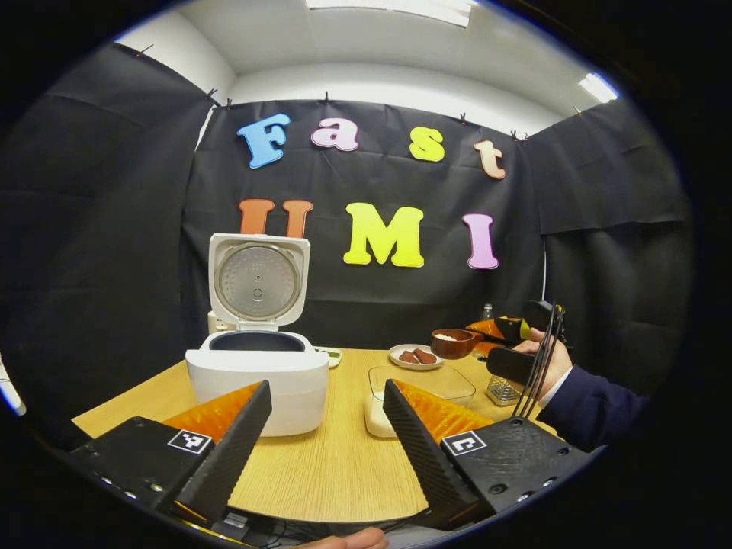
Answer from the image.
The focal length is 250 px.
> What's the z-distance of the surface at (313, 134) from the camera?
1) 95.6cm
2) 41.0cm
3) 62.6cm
1) 95.6cm
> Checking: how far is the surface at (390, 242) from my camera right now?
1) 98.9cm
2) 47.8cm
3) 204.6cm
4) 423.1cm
1) 98.9cm
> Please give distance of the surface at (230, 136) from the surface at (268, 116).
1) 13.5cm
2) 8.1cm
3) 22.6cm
3) 22.6cm
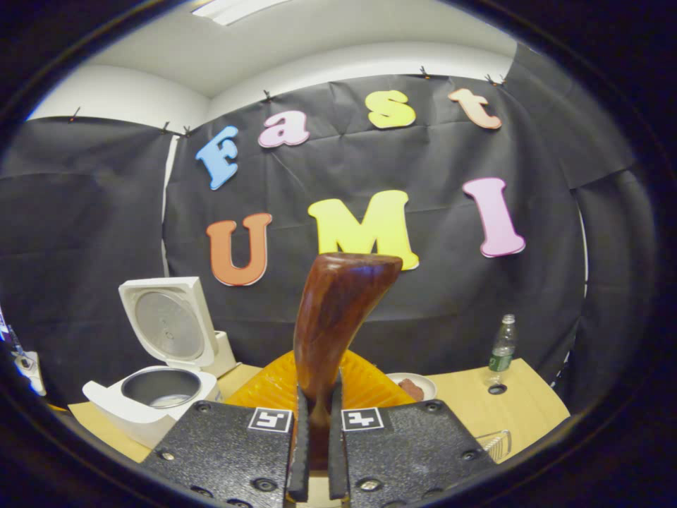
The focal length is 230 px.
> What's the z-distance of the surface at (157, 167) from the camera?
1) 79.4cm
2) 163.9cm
1) 79.4cm
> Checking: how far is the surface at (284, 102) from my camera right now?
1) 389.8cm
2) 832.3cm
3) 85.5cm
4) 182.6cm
3) 85.5cm
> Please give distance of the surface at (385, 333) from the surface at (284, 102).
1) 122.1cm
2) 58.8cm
1) 122.1cm
